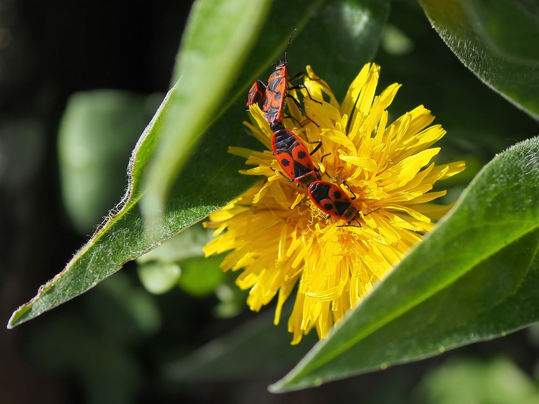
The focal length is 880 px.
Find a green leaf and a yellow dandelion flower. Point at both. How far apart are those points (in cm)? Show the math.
Green leaf: pixel (98, 150), depth ≈ 19.5 cm
Yellow dandelion flower: pixel (316, 240), depth ≈ 13.9 cm
Gap across the image ≈ 4.8 cm
Depth gap = 19.5 - 13.9 = 5.6 cm
Total distance = √(gap across the image² + depth gap²) = √(4.8² + 5.6²) = 7.4 cm
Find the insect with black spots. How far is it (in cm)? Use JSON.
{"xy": [334, 202], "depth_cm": 13.2}
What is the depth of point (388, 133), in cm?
13.1
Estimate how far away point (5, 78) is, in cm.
20.5
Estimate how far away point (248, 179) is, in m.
0.133
